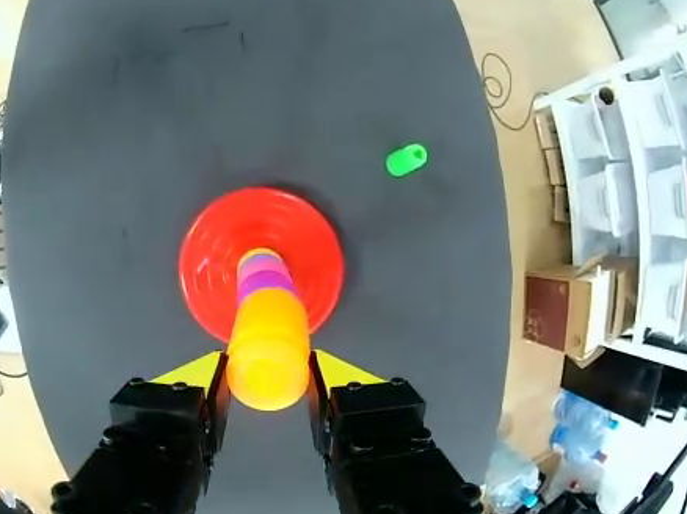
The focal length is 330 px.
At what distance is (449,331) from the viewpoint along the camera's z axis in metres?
0.413

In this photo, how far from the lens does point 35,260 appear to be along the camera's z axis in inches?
10.65

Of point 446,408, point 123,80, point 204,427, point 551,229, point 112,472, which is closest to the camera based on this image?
point 112,472

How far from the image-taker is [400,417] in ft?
0.260

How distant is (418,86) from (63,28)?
1.626ft

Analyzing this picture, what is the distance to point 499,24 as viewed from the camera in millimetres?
1284

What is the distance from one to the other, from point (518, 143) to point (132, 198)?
61.25 inches

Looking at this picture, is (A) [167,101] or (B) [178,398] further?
(A) [167,101]

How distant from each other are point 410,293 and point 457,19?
0.411 meters

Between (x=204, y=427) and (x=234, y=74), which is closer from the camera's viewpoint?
(x=204, y=427)

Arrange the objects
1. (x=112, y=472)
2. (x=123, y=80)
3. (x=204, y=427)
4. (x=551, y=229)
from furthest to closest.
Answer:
(x=551, y=229)
(x=123, y=80)
(x=204, y=427)
(x=112, y=472)

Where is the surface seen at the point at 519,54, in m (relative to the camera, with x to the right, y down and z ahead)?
(0.992, -1.014, 1.325)

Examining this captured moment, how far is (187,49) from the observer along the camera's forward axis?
302mm

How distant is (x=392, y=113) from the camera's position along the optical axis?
37.3 cm

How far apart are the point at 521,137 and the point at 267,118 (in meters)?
1.442

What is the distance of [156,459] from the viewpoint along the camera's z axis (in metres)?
0.057

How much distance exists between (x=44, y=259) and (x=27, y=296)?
61mm

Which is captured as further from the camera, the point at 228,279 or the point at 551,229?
the point at 551,229

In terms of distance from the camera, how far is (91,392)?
0.995 feet

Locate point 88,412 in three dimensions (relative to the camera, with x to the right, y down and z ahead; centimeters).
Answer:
(-31.7, 21.6, 30.3)

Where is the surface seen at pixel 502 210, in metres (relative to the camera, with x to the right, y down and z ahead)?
(0.225, -0.060, 0.423)

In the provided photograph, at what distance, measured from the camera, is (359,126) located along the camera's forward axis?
0.363 meters

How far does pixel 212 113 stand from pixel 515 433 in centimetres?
205.2
